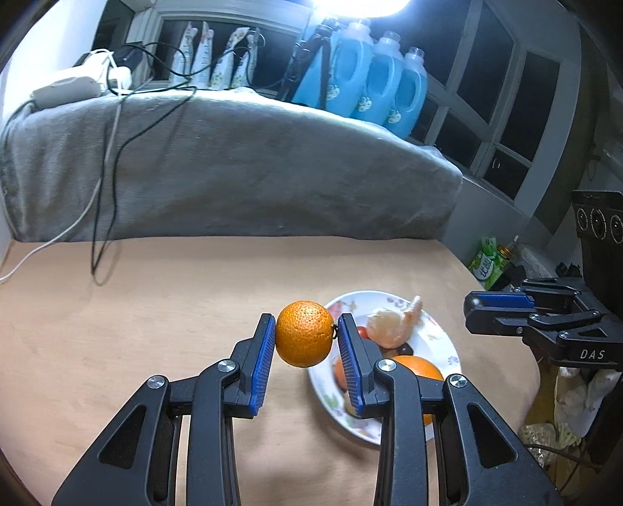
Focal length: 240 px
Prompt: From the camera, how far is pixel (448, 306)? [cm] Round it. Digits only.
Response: 34

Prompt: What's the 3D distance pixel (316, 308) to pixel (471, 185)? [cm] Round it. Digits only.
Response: 55

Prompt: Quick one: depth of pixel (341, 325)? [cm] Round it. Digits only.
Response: 11

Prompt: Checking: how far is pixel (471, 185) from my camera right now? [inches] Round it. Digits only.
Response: 18

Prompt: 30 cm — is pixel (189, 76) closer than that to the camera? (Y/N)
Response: N

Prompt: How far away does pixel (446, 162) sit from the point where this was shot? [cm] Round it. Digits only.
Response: 41

